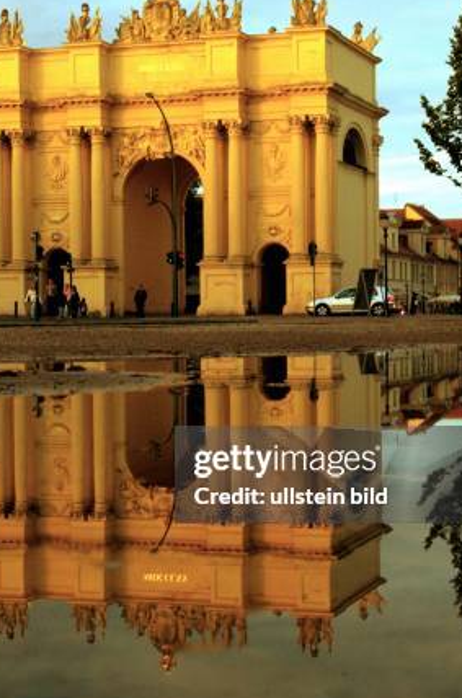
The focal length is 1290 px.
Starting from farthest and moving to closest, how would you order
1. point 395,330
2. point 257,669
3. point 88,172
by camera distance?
1. point 88,172
2. point 395,330
3. point 257,669

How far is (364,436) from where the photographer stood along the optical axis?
981 centimetres

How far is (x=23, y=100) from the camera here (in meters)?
68.4

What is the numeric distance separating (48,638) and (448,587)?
1510 millimetres

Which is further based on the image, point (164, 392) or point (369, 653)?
point (164, 392)

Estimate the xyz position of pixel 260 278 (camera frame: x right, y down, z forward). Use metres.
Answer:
(1.51, -3.66, 66.53)

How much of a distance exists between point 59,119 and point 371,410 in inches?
2333

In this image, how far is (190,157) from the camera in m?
67.1

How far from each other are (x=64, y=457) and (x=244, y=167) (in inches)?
2264

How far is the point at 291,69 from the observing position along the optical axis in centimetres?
6392

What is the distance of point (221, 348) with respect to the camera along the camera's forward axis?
26.0 meters

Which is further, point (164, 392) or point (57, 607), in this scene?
point (164, 392)

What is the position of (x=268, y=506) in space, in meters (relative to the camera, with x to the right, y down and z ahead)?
(0.19, 0.78, 6.42)

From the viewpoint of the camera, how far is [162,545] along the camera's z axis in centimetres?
544

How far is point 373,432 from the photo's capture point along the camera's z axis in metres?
10.1

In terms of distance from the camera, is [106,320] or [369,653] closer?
[369,653]

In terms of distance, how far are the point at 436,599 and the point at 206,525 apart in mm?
1524

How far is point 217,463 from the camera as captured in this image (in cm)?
824

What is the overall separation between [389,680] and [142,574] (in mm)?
1472

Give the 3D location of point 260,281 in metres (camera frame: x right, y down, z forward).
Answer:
(1.51, -3.49, 66.53)

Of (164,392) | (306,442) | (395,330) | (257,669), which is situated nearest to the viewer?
(257,669)

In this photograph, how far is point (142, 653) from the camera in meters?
3.87

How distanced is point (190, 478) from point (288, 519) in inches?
73.1
